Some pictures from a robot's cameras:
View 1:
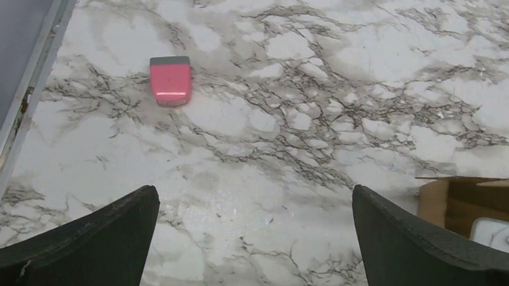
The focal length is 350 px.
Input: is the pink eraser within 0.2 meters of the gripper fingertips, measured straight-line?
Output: No.
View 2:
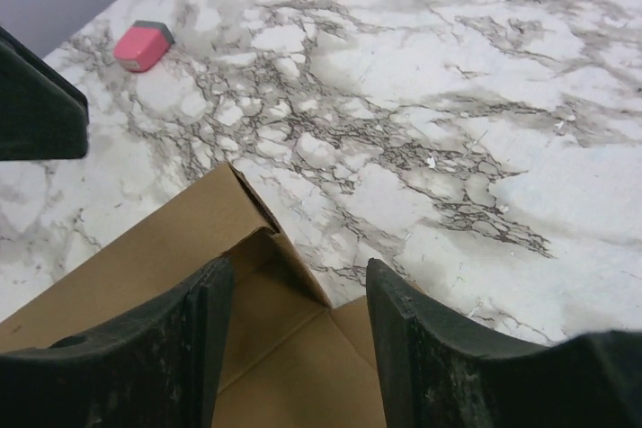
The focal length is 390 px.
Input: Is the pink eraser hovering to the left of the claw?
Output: Yes.
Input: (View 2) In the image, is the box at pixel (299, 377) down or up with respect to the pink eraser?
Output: Down.
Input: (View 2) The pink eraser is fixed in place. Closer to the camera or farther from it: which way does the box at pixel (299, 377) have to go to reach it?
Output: Farther.
